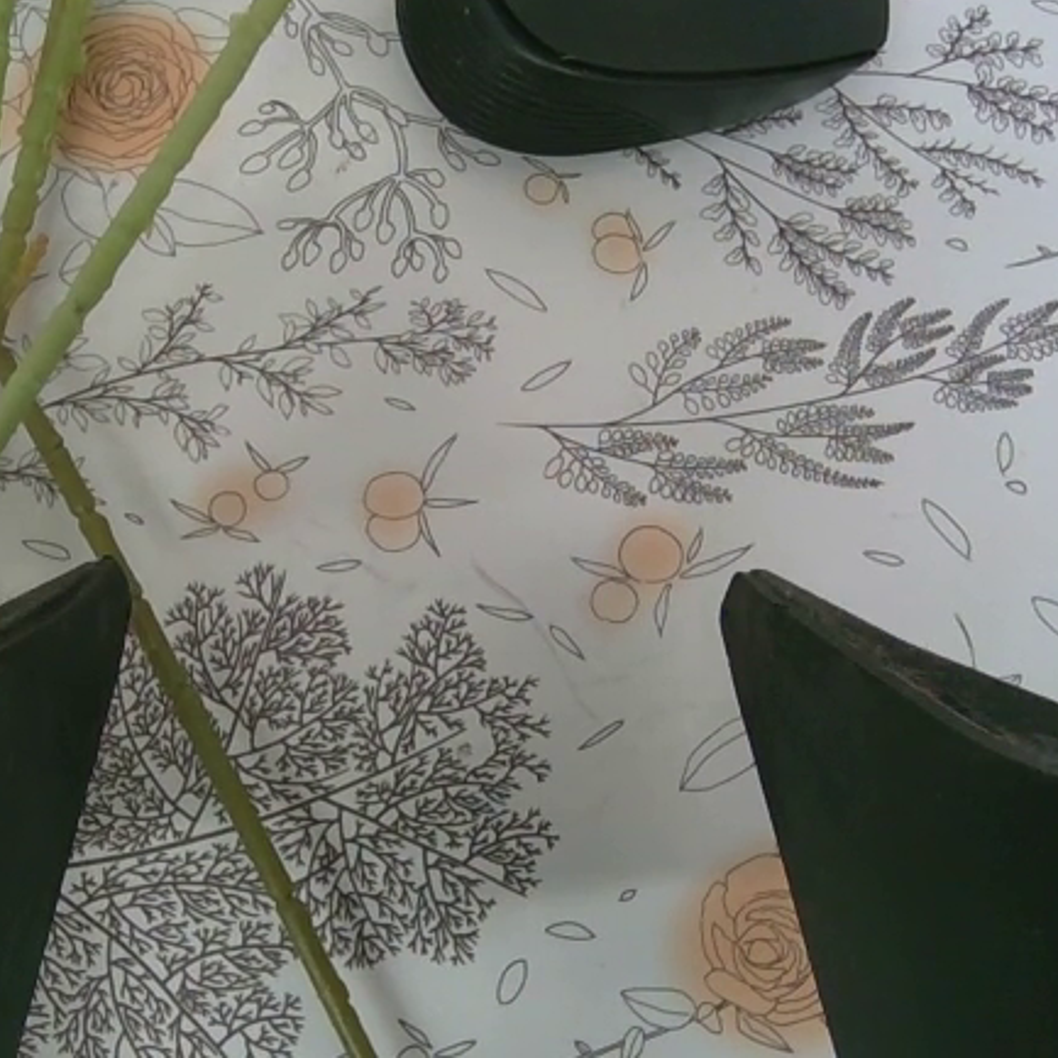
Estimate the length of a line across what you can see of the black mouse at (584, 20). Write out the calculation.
Physical size ≈ 9.8 cm
Endpoints: (397, 20), (888, 20)
Apparent size = 888 − 397 = 491 px
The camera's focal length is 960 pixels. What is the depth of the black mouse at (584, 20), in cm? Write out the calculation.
Depth = focal length × physical size ÷ apparent size = 960 × 9.8 ÷ 491 = 19.2 cm
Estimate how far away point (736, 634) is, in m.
0.145
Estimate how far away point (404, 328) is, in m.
0.185
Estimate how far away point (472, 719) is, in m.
0.167
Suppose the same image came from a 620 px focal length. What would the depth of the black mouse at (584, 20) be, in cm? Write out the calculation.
Depth = focal length × physical size ÷ apparent size = 620 × 9.8 ÷ 491 = 12.4 cm
